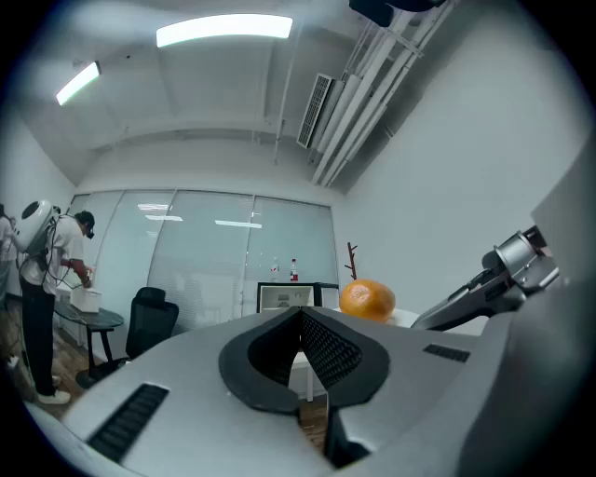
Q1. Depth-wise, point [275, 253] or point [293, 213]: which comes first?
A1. point [275, 253]

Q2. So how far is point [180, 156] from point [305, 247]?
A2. 2.43m

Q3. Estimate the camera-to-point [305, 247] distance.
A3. 1.64m

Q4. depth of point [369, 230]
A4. 1.52m

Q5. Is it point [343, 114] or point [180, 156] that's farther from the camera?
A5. point [180, 156]

